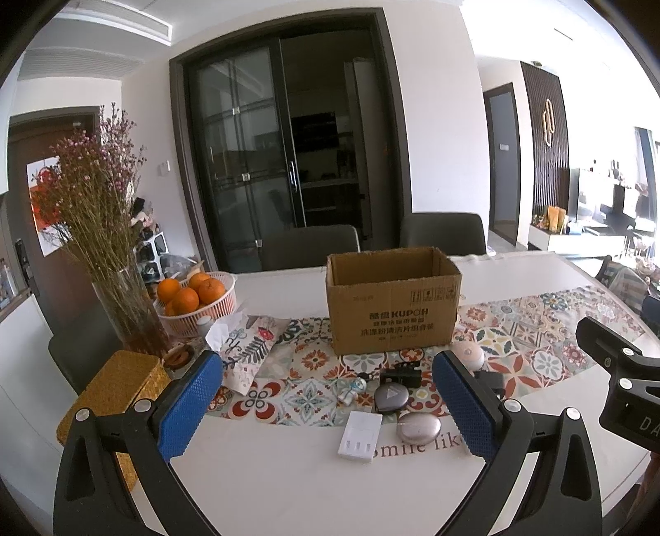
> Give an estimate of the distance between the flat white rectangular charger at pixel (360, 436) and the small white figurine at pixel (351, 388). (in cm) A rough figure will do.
Around 9 cm.
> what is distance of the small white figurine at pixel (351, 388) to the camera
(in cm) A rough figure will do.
38 cm, roughly.
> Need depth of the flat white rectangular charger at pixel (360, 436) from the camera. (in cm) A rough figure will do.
Maybe 30 cm.
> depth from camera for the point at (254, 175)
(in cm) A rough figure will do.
The camera is 162 cm from the point at (254, 175).
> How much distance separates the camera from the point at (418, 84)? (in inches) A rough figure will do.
The camera is 46 in from the point at (418, 84).
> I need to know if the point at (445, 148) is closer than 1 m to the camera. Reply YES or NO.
NO
